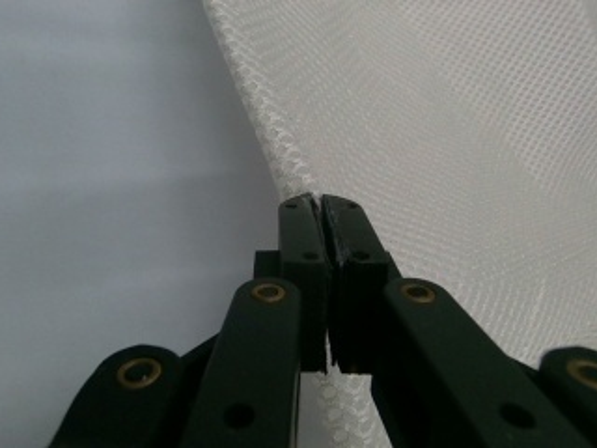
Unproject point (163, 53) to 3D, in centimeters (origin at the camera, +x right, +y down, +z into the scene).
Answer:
(-5.5, -6.9, 16.1)

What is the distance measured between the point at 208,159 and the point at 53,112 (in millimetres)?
55

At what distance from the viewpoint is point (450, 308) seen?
0.232 ft

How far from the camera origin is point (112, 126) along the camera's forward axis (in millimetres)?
142

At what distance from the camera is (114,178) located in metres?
0.137

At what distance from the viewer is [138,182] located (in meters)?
0.140

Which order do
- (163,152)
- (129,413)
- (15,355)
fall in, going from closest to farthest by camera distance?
(129,413) → (15,355) → (163,152)

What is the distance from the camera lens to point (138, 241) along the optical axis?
5.25 inches

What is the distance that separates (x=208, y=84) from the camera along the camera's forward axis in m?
0.165

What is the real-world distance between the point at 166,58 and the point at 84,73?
33 millimetres

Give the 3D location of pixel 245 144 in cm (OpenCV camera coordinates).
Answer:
(-2.2, -3.2, 16.3)

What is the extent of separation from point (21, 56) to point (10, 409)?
115 millimetres

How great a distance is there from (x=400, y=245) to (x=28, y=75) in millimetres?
157

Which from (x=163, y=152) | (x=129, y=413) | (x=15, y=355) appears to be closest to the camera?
(x=129, y=413)

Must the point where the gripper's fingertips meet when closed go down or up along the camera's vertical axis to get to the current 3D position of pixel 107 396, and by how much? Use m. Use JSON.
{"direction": "down", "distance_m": 0.021}

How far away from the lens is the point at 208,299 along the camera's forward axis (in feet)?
0.449

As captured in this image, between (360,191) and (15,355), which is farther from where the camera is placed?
(360,191)

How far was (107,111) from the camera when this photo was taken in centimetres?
14.3

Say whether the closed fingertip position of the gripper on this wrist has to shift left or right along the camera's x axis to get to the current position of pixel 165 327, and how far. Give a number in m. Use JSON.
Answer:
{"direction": "left", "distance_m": 0.047}

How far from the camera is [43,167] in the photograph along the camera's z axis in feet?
0.420

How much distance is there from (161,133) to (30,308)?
0.243ft

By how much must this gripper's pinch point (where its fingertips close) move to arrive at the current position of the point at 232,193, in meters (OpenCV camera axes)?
(-0.029, -0.014, 0.042)

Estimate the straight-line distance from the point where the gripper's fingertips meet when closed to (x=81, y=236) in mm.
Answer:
75

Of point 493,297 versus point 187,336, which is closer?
point 187,336

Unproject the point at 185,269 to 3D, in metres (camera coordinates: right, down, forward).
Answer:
(-0.039, 0.016, 0.137)

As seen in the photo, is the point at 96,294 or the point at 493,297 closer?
the point at 96,294

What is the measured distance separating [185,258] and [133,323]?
0.027 m
